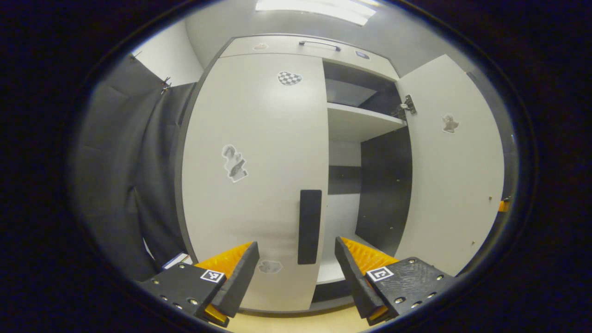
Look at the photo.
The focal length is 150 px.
nearest pick (pixel x=174, y=146, pixel x=298, y=238) = Pixel x=298, y=238
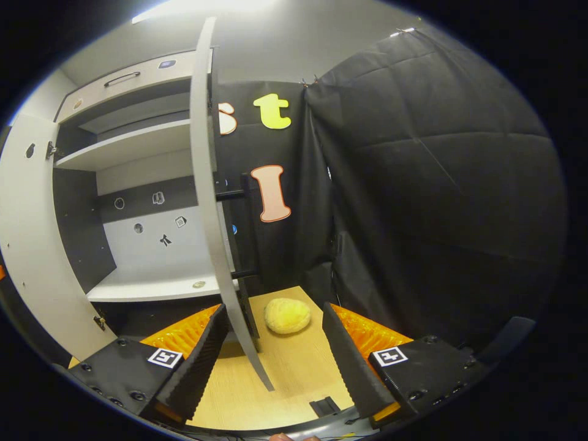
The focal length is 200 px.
nearest pick (pixel x=405, y=315, pixel x=299, y=78) = Pixel x=405, y=315
